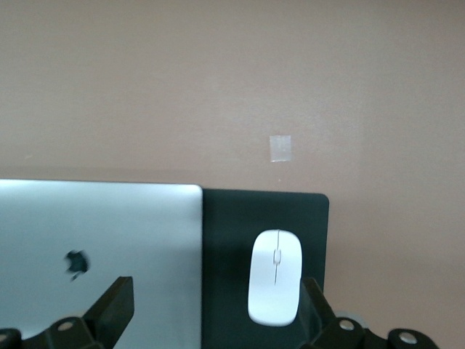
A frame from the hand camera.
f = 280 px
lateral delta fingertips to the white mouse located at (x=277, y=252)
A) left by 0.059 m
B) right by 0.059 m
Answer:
B
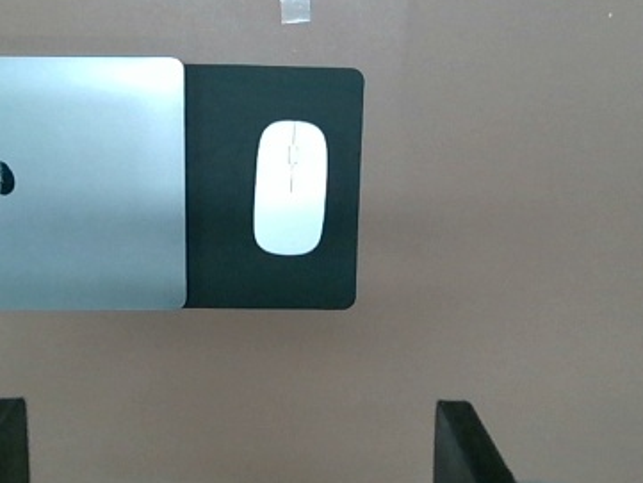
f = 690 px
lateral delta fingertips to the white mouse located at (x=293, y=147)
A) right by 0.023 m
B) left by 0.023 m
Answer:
A
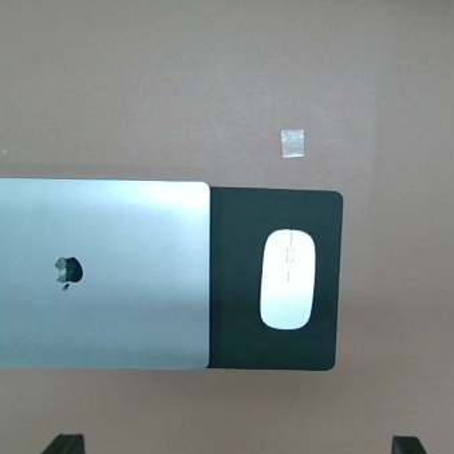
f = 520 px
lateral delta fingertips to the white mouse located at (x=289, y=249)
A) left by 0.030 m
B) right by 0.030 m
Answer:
B
